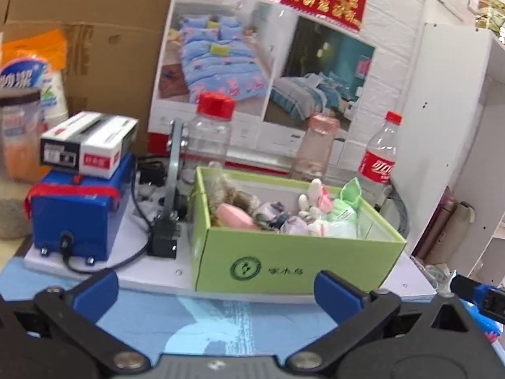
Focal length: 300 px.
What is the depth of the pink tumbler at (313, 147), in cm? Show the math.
Actual size ~ 5.5 cm
Edge pixels: (300, 143), (331, 154)
Size in pixels = sqrt((331 - 300)**2 + (154 - 143)**2) = 33 px
Depth = focal length * actual size / size in pixels = 300 * 5.5 / 33 = 50.0 cm
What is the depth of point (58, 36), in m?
0.407
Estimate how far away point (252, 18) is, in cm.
46.5
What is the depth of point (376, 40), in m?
0.510
